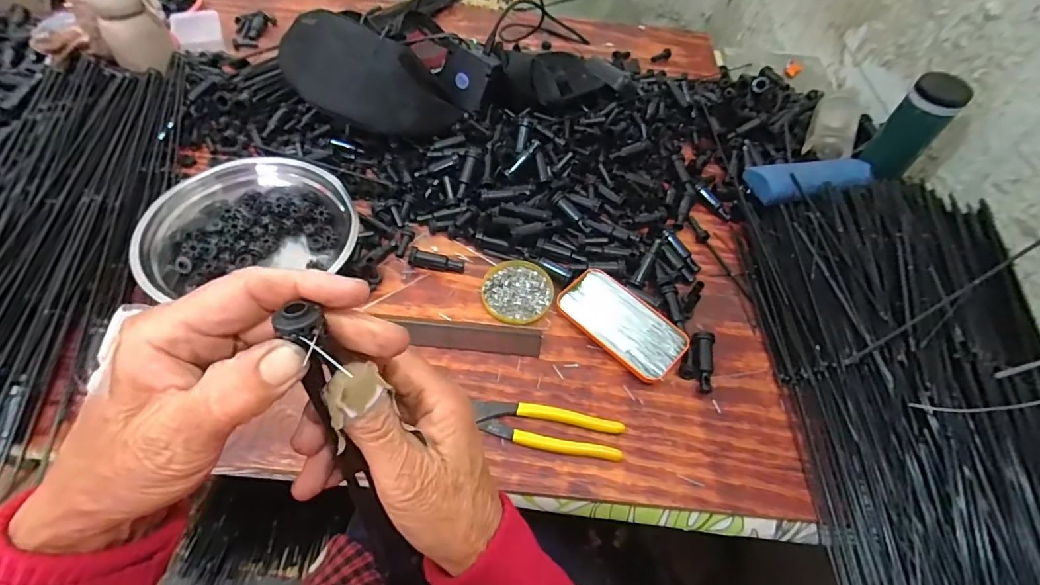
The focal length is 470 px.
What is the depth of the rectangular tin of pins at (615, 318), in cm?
53.9
